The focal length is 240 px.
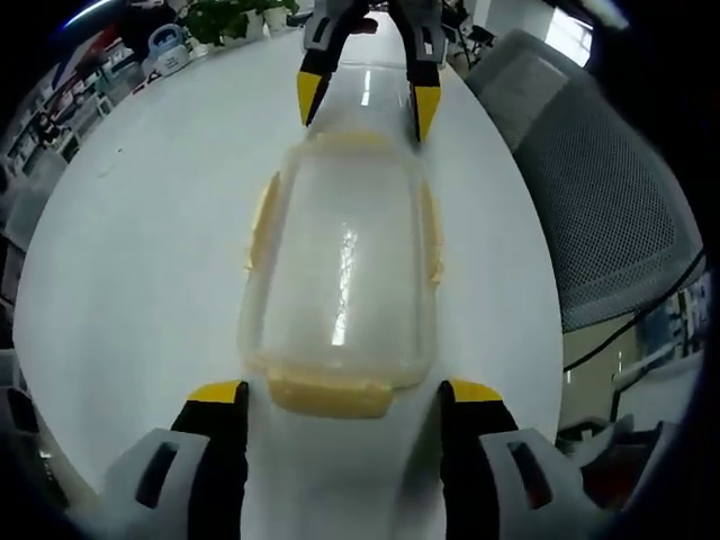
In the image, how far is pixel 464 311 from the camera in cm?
13.8

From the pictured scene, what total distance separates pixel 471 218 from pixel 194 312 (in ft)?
0.700

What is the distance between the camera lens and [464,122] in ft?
0.727

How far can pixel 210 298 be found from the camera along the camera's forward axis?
138mm

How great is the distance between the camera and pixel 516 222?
167 millimetres

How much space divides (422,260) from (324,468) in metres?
0.144

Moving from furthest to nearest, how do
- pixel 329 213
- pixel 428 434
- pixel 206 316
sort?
pixel 329 213 > pixel 206 316 > pixel 428 434

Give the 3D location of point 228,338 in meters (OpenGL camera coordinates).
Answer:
(-0.078, -0.041, -0.129)

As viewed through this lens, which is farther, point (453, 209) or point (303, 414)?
point (453, 209)

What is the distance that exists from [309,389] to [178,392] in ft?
0.314

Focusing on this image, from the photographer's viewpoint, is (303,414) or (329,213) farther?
(329,213)

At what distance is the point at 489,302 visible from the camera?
0.140 meters

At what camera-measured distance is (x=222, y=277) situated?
0.144 metres

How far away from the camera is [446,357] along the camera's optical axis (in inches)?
5.03

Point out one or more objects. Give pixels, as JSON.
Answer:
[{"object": "grey mesh office chair", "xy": [597, 192]}, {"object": "white table", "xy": [136, 224]}, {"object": "clear plastic food container", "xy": [343, 264]}]

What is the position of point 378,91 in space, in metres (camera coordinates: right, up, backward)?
(0.031, 0.232, -0.241)

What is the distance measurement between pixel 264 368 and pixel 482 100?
0.468 metres

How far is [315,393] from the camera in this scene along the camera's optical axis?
0.390 feet
